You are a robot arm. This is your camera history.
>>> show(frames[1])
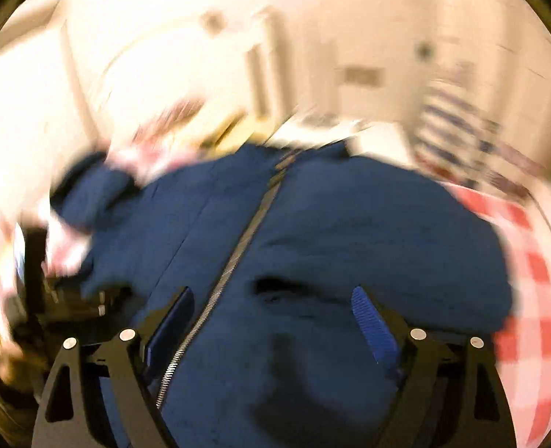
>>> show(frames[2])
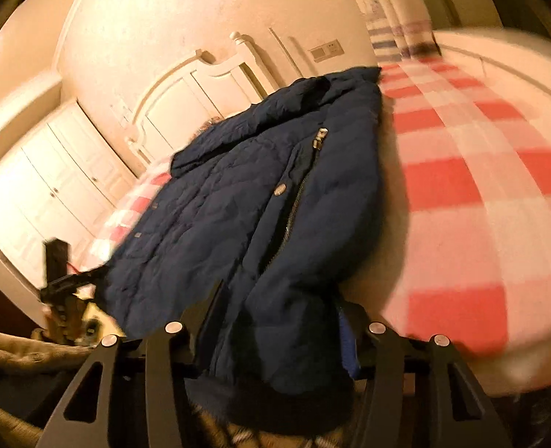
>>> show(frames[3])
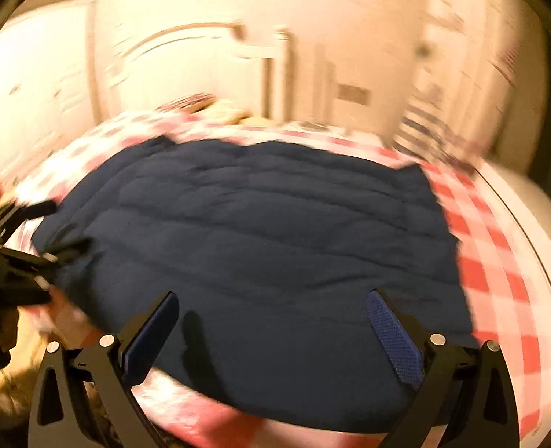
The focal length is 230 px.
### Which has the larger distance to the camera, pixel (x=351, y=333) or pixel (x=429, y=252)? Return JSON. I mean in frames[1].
{"estimate": "pixel (x=429, y=252)"}

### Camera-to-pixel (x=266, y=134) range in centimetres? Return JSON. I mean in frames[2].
{"estimate_cm": 30.9}

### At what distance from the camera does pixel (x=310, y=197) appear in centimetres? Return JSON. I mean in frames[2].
{"estimate_cm": 14.8}

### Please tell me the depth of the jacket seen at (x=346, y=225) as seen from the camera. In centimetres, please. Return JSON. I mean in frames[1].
{"estimate_cm": 21.3}

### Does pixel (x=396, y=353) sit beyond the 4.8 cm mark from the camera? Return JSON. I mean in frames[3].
{"estimate": true}

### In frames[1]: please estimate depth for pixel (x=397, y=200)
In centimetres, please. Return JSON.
{"estimate_cm": 22.6}

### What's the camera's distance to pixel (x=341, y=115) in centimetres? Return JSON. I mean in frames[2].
{"estimate_cm": 21.9}

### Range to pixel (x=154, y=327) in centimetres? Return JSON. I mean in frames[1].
{"estimate_cm": 7.1}

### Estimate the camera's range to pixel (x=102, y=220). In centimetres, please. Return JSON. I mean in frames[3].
{"estimate_cm": 20.3}

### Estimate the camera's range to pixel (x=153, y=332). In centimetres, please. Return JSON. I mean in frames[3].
{"estimate_cm": 8.0}

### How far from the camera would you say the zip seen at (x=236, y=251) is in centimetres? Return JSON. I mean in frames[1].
{"estimate_cm": 21.0}

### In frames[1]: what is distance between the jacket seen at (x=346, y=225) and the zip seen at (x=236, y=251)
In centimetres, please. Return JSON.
{"estimate_cm": 10.8}

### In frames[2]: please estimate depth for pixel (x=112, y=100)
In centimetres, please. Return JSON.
{"estimate_cm": 150.5}

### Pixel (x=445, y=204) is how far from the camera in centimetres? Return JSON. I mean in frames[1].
{"estimate_cm": 20.7}

